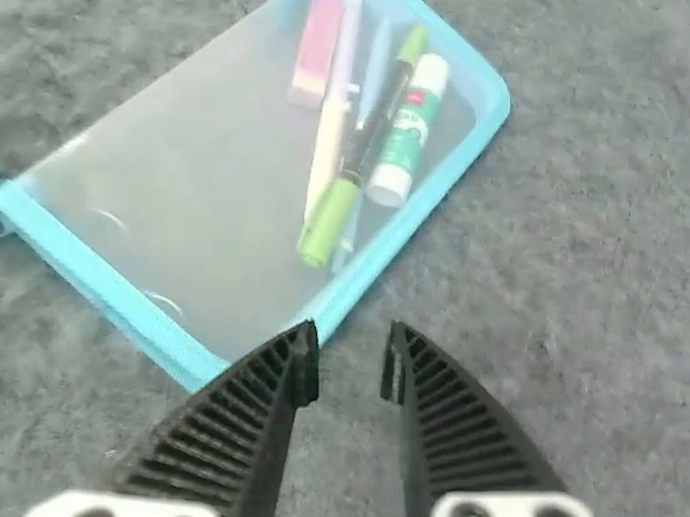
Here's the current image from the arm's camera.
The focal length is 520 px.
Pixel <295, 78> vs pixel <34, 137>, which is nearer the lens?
Between pixel <295, 78> and pixel <34, 137>, the one that comes first in depth is pixel <34, 137>.
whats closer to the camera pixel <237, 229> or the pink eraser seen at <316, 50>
Measured from the camera, the closer of pixel <237, 229> and the pink eraser seen at <316, 50> is pixel <237, 229>.
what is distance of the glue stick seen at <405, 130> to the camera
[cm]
From the lens, the glue stick seen at <405, 130> is about 27.2 cm away.
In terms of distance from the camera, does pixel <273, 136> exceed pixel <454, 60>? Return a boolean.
False
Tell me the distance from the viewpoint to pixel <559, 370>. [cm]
The depth at pixel <559, 370> is 24.8 cm.
